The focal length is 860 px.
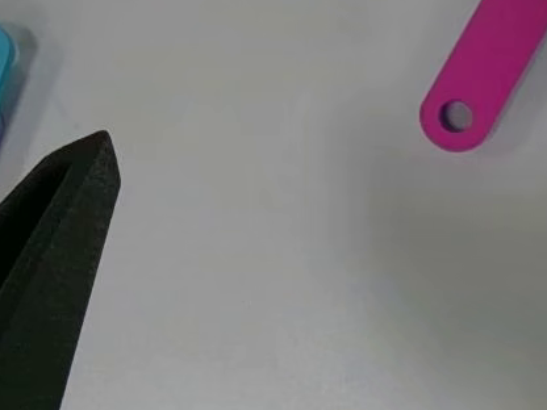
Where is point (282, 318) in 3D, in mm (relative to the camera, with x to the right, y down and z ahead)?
(3, 32, 242)

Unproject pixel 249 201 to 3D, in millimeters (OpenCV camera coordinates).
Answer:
(-6, -1, 249)

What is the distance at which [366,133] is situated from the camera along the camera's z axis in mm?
244

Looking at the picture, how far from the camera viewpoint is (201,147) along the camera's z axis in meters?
0.254

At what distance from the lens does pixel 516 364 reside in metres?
0.226

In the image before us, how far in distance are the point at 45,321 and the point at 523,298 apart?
158 mm

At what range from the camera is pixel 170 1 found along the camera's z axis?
0.862 ft

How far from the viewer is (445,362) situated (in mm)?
230

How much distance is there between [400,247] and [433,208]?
1.4cm

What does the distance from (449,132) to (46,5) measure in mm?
132

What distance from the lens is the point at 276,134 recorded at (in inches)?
9.83

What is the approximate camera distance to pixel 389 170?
0.241 m

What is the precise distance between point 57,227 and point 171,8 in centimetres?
17.0

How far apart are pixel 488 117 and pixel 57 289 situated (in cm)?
14.9

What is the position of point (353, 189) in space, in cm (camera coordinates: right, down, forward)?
(2.3, -0.4, 24.3)

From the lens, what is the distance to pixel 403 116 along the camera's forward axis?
0.795ft

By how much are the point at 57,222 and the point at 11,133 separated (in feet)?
0.569

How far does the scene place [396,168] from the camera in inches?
9.47
